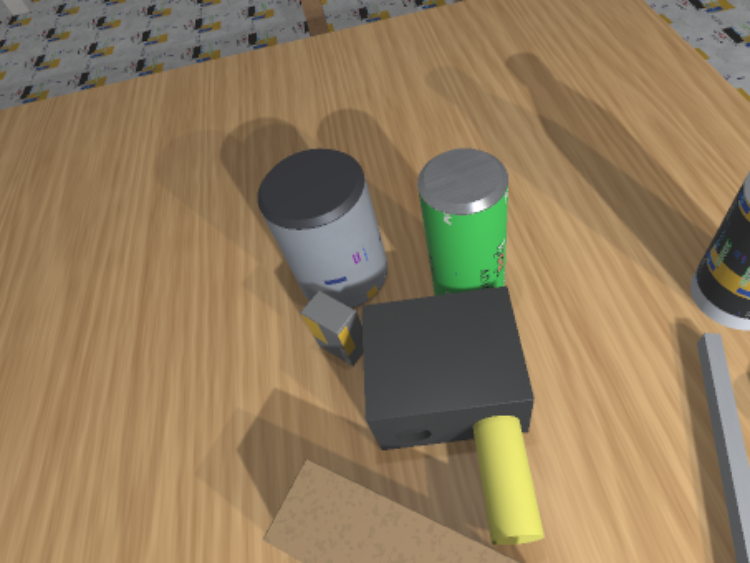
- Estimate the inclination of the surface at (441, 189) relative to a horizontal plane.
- Roughly 2°.
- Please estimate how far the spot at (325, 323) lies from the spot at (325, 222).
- Roughly 69 millimeters.
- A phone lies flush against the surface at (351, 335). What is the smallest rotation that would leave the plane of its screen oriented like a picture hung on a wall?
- Roughly 0°.
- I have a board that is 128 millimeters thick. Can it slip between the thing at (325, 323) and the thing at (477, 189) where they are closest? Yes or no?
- No.
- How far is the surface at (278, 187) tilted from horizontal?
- Roughly 0°.
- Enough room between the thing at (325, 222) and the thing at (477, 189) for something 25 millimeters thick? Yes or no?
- Yes.
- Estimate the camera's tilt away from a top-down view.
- Roughly 35°.
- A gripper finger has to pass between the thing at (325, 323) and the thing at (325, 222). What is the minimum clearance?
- Roughly 11 millimeters.
